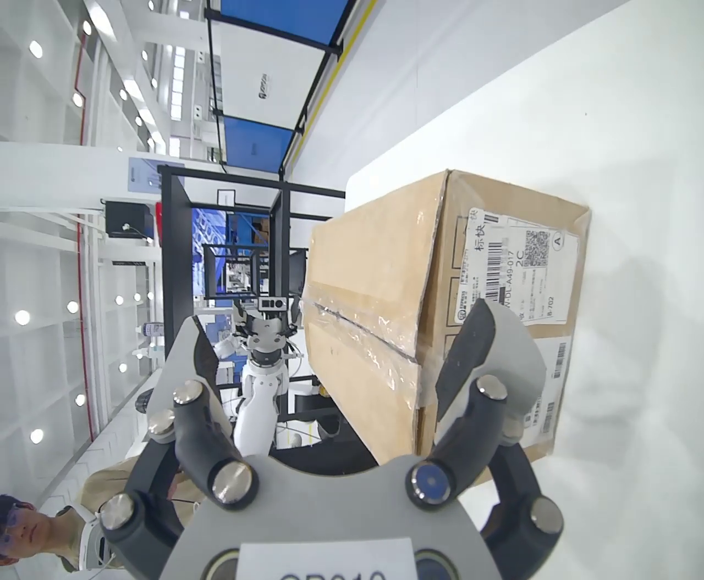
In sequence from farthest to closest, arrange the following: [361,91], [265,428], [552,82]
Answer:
1. [361,91]
2. [265,428]
3. [552,82]

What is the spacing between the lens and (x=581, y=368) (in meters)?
0.22

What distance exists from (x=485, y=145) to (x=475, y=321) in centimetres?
31.7

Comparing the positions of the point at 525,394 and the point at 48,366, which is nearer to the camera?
the point at 525,394

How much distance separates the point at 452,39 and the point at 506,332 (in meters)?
1.64

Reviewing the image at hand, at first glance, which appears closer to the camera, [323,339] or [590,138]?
[590,138]

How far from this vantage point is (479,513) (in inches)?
12.90

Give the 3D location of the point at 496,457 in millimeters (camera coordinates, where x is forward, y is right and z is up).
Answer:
(77, 45, -49)

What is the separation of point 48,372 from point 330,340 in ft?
17.29

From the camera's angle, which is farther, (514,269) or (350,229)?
(350,229)

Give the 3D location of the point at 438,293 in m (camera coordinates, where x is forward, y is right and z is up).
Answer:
(0.169, 0.060, -0.003)

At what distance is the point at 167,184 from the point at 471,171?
2.508ft

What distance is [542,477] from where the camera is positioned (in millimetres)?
255

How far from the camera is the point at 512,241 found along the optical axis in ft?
0.60

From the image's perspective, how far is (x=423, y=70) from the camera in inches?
52.09

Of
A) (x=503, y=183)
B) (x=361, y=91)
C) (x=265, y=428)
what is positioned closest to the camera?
(x=503, y=183)

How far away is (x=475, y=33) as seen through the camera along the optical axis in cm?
100.5

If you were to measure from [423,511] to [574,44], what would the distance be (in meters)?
0.37

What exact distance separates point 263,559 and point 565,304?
0.881 feet

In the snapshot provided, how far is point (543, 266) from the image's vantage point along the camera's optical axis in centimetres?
19.9

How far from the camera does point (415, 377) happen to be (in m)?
0.18

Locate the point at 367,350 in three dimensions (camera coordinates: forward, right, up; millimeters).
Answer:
(246, 22, -56)

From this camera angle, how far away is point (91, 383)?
411.9 cm
